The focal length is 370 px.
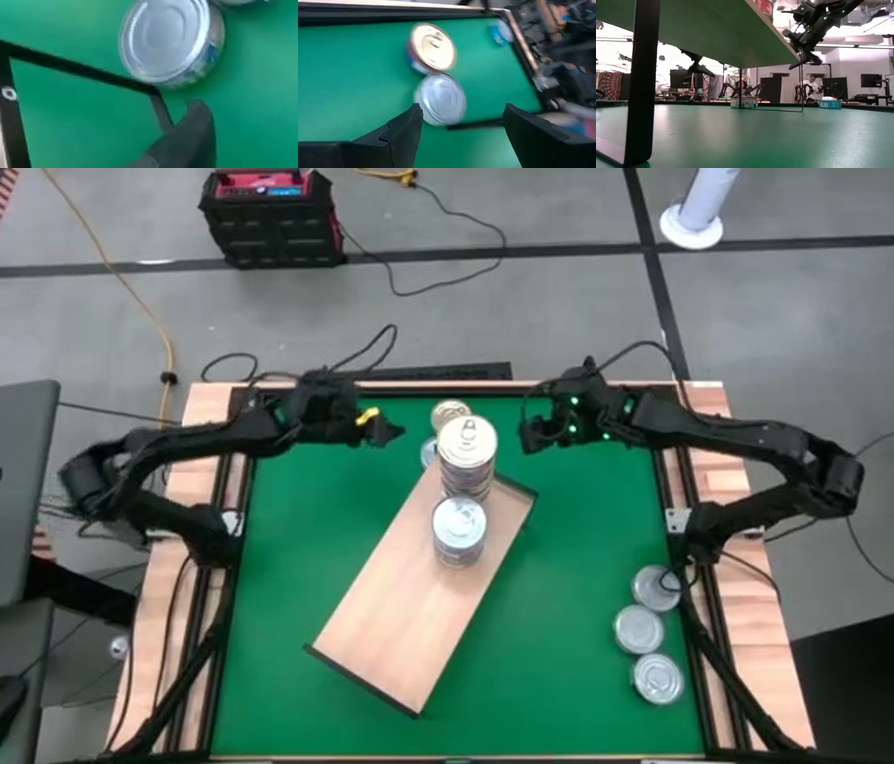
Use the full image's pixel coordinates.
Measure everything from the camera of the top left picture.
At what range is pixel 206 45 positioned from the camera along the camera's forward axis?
0.278 m

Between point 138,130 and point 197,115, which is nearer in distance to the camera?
point 197,115

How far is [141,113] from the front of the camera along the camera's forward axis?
338 millimetres

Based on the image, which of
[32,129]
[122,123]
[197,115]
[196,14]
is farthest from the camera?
[32,129]

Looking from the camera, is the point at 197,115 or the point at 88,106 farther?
the point at 88,106

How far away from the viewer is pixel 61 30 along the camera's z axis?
43.0cm

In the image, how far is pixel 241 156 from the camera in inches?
10.69

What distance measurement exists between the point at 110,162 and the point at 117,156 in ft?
0.033

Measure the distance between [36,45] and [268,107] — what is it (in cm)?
28.4

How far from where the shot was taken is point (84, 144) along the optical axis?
0.369 meters

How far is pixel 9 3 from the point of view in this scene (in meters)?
0.500

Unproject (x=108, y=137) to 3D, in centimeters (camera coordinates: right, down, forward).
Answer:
(-3.4, 4.7, 35.3)

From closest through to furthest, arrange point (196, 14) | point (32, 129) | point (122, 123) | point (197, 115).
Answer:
point (197, 115) < point (196, 14) < point (122, 123) < point (32, 129)

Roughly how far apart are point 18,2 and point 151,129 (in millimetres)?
268

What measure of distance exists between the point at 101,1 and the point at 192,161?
349 mm

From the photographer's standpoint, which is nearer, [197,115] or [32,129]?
[197,115]

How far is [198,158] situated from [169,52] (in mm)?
219

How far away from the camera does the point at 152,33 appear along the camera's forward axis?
308mm

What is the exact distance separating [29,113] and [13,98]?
22.4 cm

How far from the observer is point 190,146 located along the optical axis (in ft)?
0.258

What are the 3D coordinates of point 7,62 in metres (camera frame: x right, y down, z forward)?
(-0.074, -0.012, 0.219)

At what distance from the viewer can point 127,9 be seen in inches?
14.90

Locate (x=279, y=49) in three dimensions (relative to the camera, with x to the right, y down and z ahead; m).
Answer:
(0.099, -0.026, 0.271)
